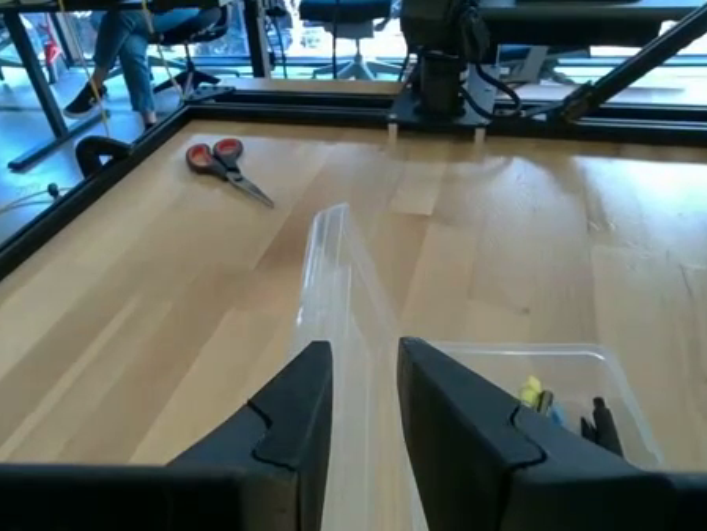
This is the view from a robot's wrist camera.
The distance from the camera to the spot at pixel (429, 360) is 93 mm.
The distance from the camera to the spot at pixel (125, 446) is 327 mm.
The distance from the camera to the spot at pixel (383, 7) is 2813 mm.
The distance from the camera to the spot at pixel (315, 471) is 72 mm.
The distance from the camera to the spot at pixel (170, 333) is 411 mm.
